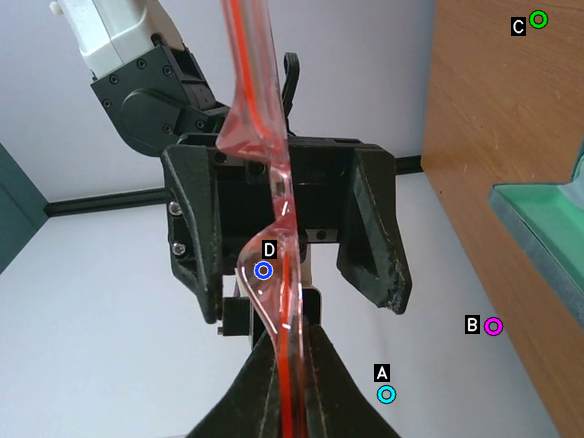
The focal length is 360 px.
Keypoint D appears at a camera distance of 3.7 inches.
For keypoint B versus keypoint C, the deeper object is keypoint B.
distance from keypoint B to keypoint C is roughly 15.5 inches
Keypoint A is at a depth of 18.4 inches.
